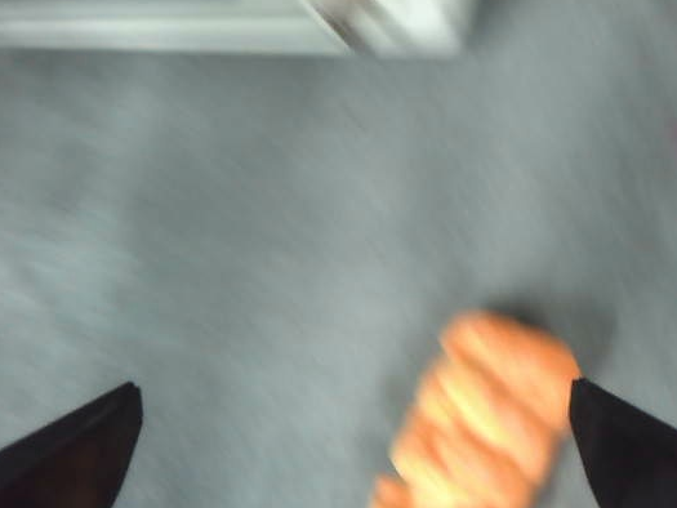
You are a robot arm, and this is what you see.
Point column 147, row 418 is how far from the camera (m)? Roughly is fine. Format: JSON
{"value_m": 0.33}

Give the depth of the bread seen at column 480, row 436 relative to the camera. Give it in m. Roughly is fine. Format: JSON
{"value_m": 0.23}

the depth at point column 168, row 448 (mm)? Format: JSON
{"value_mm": 320}

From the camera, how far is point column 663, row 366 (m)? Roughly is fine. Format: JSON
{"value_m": 0.23}

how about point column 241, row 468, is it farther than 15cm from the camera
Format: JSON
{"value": true}

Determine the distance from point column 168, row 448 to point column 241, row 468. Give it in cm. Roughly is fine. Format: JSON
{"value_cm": 5}

